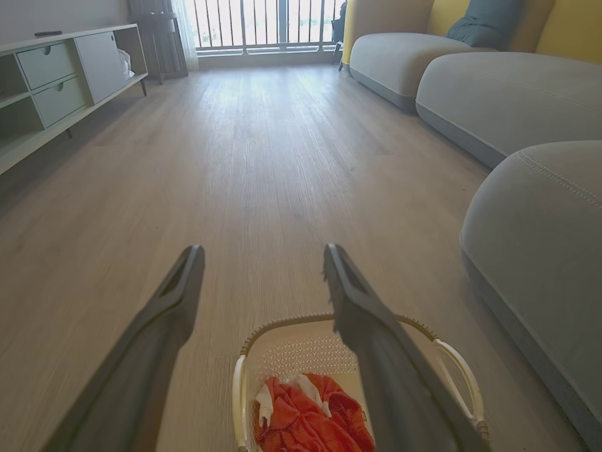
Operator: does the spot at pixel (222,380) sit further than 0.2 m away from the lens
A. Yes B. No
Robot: A
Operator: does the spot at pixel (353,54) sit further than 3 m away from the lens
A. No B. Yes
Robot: A
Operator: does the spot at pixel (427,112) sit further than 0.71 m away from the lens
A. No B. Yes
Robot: B
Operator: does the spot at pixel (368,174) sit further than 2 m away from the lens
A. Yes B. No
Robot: B
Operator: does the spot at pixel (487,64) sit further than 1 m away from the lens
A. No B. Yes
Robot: B
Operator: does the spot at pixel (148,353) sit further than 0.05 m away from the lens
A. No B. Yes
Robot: B
